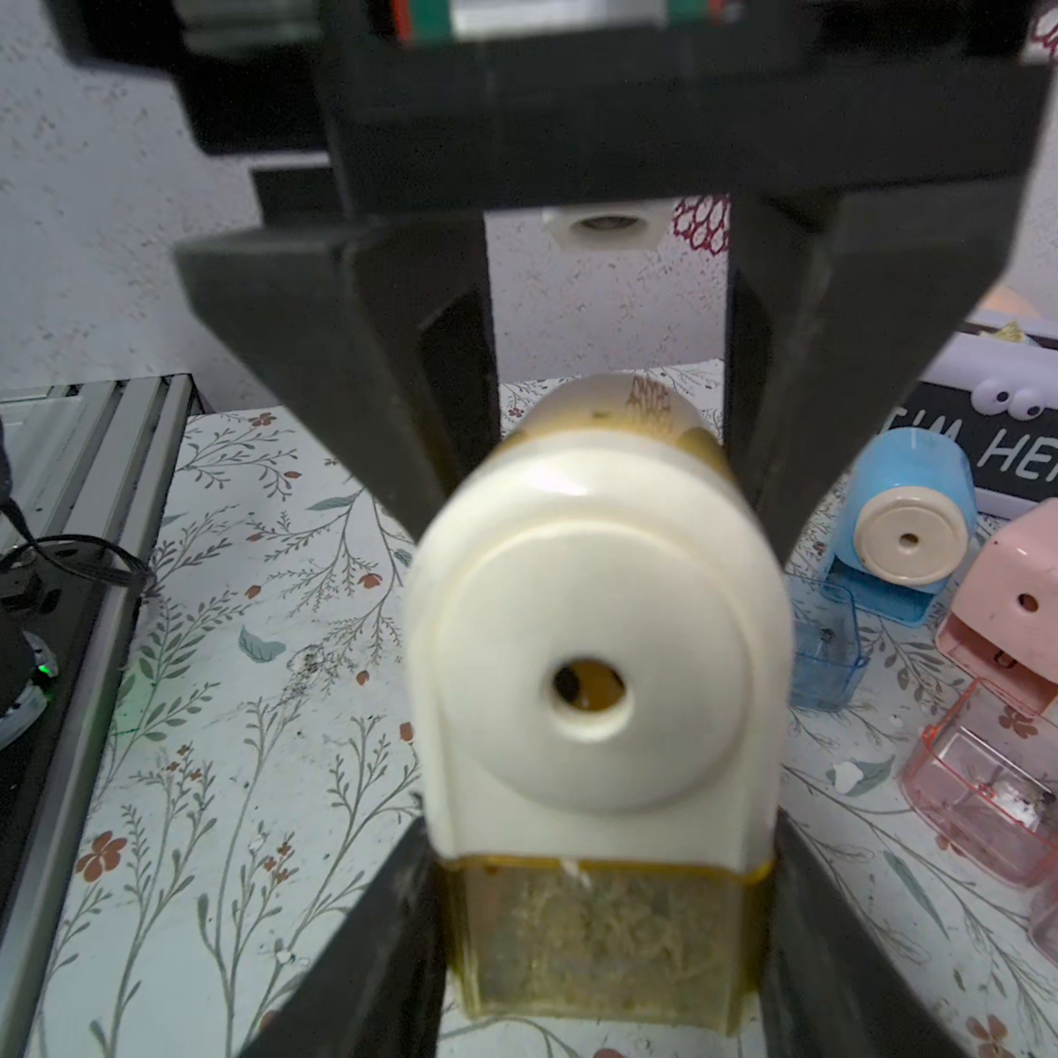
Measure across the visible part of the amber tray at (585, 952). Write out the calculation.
True size ≈ 4.4 cm
Edge pixels: (452, 942), (762, 947)
Size in pixels = √((762 − 452)² + (947 − 942)²) = 310 px
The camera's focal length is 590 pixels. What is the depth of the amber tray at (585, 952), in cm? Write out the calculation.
Depth = focal length × true size ÷ size in pixels = 590 × 4.4 ÷ 310 = 8.4 cm
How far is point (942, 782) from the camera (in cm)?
25.2
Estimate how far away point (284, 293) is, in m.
0.067
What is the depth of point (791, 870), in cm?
8.0
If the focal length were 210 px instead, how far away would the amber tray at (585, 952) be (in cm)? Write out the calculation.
Depth = focal length × true size ÷ size in pixels = 210 × 4.4 ÷ 310 = 3.0 cm
